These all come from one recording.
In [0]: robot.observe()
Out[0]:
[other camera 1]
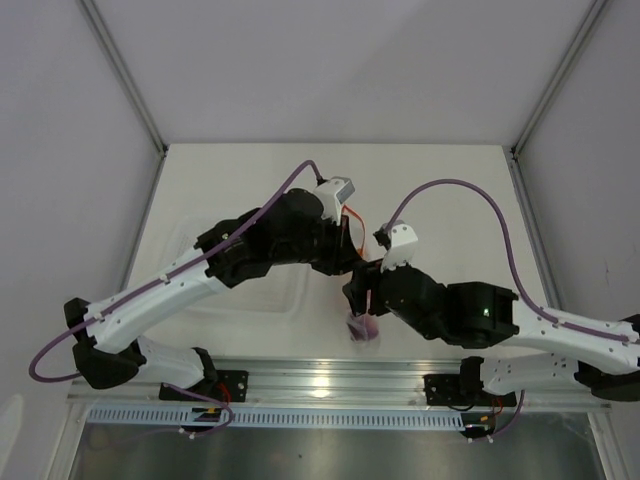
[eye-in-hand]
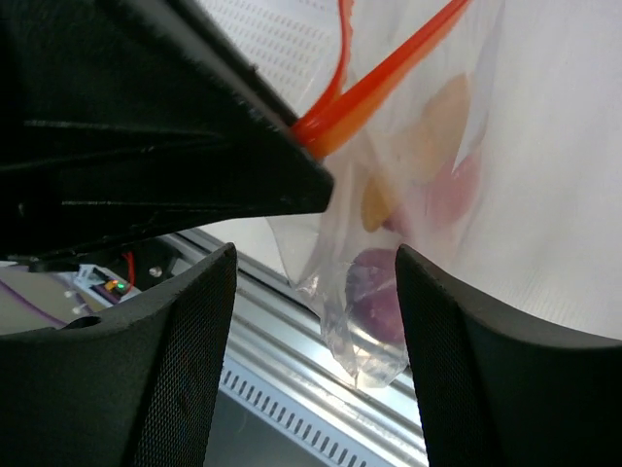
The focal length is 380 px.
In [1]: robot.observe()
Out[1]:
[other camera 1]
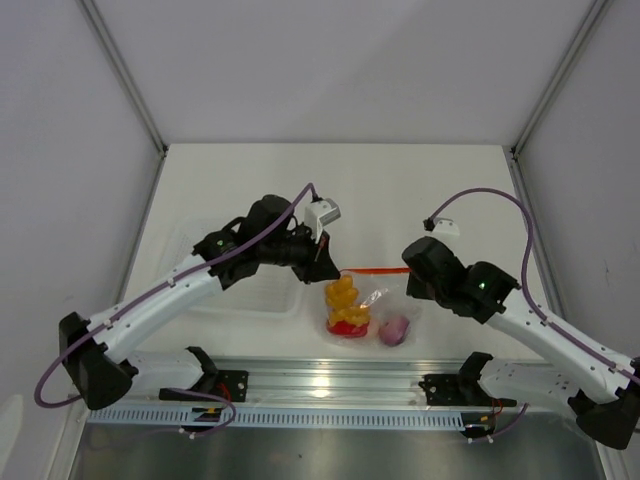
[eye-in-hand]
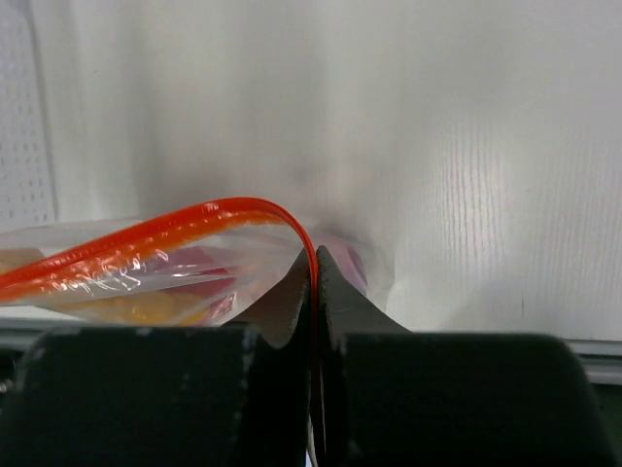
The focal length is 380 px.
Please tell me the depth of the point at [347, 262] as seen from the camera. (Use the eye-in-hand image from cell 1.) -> 31.9 centimetres.
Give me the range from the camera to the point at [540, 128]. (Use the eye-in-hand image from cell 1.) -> Estimated at 28.3 centimetres.
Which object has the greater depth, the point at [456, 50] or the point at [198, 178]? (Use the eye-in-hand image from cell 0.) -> The farther one is the point at [456, 50].
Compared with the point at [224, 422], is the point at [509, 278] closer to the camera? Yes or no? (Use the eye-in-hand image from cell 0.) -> Yes
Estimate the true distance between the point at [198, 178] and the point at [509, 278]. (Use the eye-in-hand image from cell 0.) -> It comes to 36.2 centimetres.
